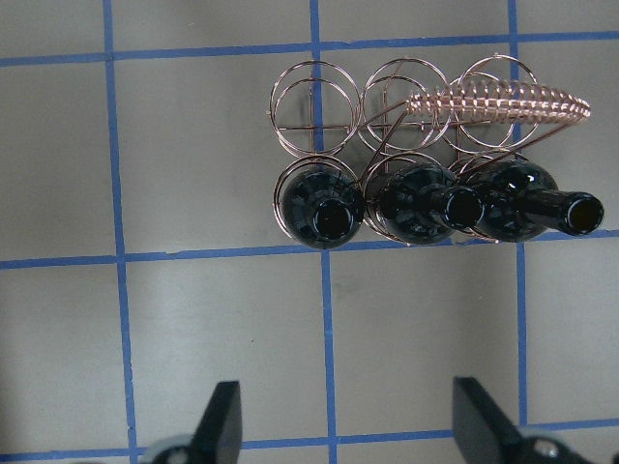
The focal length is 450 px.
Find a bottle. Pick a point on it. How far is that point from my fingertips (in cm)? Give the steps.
Where the fingertips would meet: at (345, 396), depth ≈ 16.0 cm
Bottle: at (523, 200), depth ≈ 35.4 cm
Forward = object depth − fingertip depth = 35.4 − 16.0 = 19.4 cm
Right of the fingertips ≈ 15.4 cm
Down from the fingertips ≈ -8.3 cm
Total distance = √(forward² + right² + down²) = √(19.4² + 15.4² + (-8.3)²) = 26.1 cm
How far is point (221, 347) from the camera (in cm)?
54.3
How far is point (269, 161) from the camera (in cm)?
53.3
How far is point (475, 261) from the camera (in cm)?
54.5
